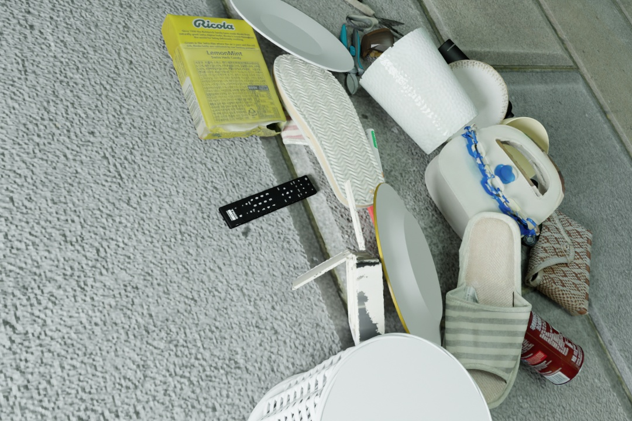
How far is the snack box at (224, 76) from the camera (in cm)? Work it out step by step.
Edges: (168, 14), (279, 133)
Real span ≈ 22.1 cm
Span in pixels = √((279 − 168)² + (133 − 14)²) = 163 px
Focal length ≈ 540 px
Distance from the camera = focal length × real span / span in pixels = 540 × 22.1 / 163 = 73.2 cm
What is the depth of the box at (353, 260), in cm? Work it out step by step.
Edges: (346, 181), (355, 344)
Real span ≈ 18.8 cm
Span in pixels = √((355 − 346)² + (344 − 181)²) = 163 px
Distance from the camera = focal length × real span / span in pixels = 540 × 18.8 / 163 = 62.3 cm
